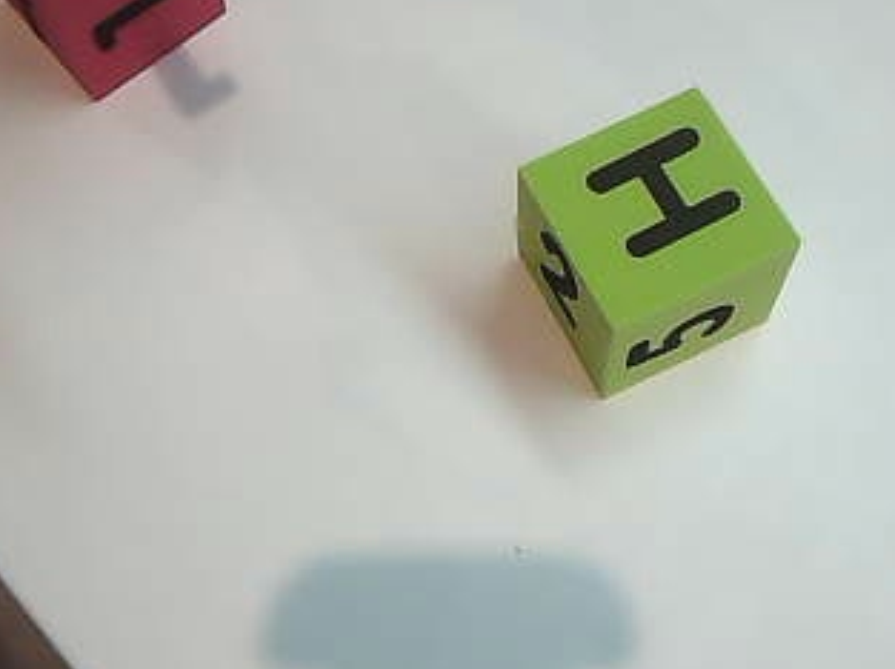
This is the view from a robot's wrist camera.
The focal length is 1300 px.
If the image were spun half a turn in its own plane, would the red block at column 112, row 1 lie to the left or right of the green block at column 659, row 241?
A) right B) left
A
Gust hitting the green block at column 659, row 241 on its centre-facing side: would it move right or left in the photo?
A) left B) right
B
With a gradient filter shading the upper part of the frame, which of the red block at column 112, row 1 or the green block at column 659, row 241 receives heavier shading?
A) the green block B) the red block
B
